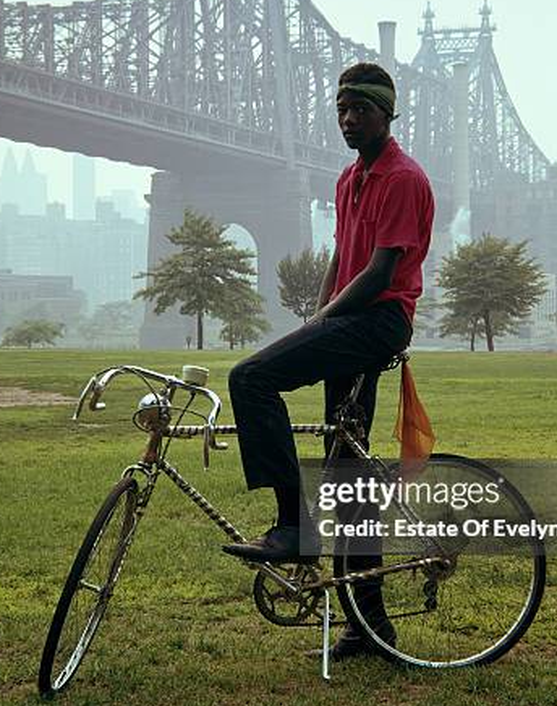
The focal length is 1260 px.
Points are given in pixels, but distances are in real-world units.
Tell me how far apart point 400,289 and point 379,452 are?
21.5 feet

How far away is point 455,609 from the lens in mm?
4379

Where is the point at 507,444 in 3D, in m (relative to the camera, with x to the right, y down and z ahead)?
(1.98, 0.79, 10.85)

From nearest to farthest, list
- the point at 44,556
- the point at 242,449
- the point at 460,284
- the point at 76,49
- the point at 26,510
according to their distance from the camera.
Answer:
the point at 242,449 → the point at 44,556 → the point at 26,510 → the point at 460,284 → the point at 76,49

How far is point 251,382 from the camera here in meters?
3.60

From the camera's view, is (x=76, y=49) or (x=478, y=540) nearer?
(x=478, y=540)

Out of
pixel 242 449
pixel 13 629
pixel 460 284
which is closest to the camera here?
pixel 242 449

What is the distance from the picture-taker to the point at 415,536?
3.94m

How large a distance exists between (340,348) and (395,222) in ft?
1.30

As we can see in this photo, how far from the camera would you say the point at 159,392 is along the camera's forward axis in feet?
12.5

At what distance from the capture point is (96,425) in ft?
40.9

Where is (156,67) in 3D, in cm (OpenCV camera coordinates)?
(-591, -1383, 6111)

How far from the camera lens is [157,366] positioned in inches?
991

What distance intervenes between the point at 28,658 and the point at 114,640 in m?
0.31

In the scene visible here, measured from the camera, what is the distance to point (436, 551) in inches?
156

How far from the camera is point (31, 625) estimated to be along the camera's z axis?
449 cm

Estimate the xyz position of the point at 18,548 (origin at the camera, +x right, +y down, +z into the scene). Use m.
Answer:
(-1.21, 0.91, 5.93)

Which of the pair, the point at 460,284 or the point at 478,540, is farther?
the point at 460,284

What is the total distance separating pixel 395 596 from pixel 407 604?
52mm

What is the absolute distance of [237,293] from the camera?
41040 millimetres

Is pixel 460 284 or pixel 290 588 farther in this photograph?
pixel 460 284

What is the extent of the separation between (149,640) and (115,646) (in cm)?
12

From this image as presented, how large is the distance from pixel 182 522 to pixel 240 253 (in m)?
34.4
